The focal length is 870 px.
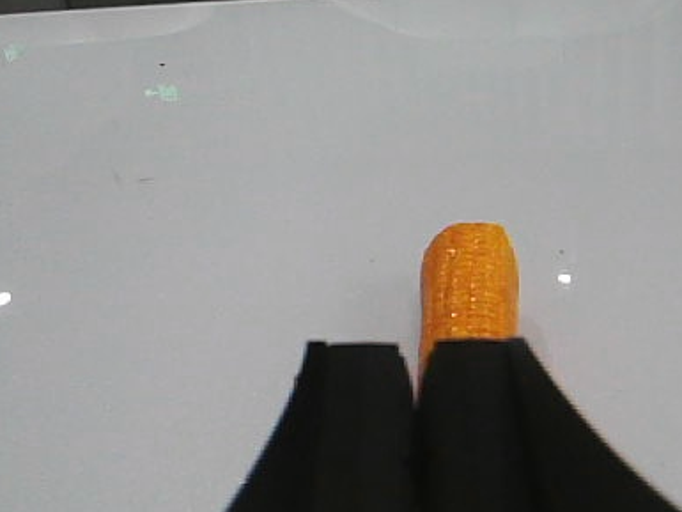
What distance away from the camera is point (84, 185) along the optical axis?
1.898 ft

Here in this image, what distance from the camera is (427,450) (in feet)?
0.329

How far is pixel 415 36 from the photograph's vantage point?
748mm

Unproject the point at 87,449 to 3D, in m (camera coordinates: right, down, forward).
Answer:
(-0.103, 0.078, 0.377)

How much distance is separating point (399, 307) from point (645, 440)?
13.4cm

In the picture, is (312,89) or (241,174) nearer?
(241,174)

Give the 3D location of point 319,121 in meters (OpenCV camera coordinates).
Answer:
(-0.015, -0.096, 0.620)

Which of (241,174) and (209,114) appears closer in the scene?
(241,174)

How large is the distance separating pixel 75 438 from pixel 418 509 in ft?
1.037

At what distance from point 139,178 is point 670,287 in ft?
1.116

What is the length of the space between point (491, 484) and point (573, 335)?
12.25 inches

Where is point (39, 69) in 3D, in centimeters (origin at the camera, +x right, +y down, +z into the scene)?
(-26.4, -16.5, 78.1)

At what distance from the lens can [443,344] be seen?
0.120 meters

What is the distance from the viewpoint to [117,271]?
48.7 cm

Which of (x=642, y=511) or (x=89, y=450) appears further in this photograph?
(x=89, y=450)

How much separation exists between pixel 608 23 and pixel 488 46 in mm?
110

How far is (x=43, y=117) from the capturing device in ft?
2.256

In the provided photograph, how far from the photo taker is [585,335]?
0.391 m

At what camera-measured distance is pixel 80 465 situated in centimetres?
37.0

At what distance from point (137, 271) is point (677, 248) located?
0.285 metres

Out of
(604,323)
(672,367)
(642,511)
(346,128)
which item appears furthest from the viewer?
(346,128)

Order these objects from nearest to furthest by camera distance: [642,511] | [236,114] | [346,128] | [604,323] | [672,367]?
1. [642,511]
2. [672,367]
3. [604,323]
4. [346,128]
5. [236,114]

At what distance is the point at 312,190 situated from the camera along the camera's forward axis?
536mm
